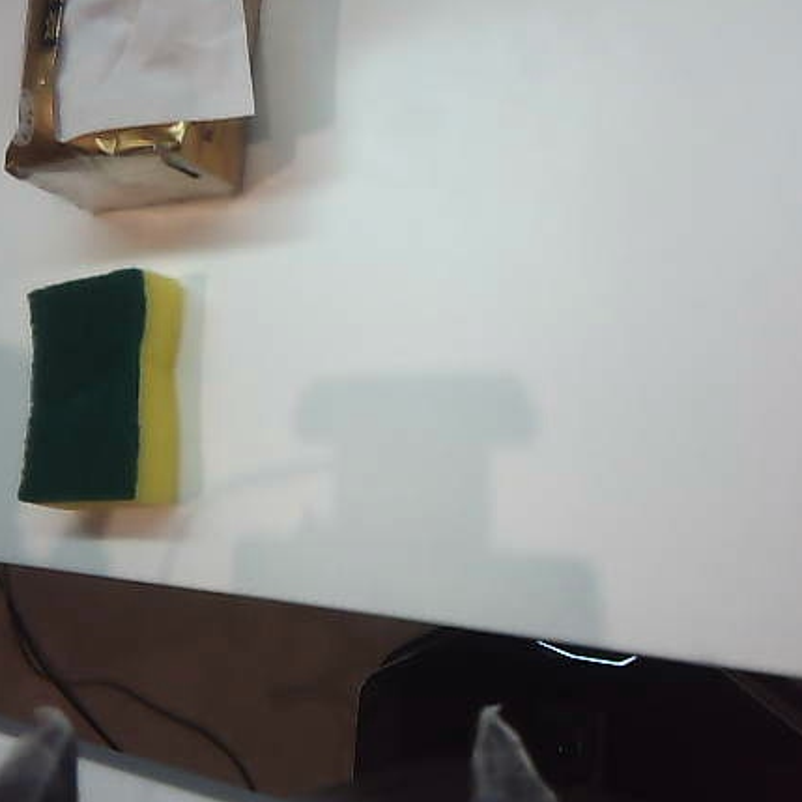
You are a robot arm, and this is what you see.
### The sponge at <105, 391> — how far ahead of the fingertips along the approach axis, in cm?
25.3

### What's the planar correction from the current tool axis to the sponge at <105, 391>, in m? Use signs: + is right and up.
[-0.107, -0.111]

